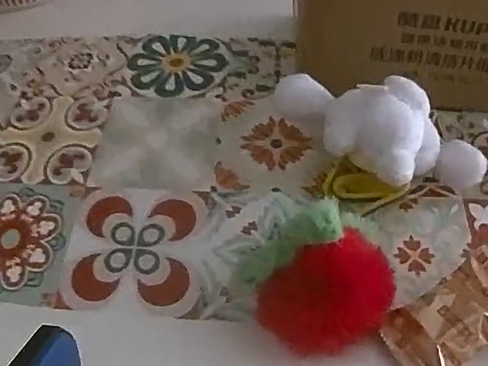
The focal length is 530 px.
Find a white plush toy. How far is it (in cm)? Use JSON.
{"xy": [384, 130], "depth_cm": 31.3}
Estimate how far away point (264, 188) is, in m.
0.371
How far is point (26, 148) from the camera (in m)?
0.380
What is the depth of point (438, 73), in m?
0.411
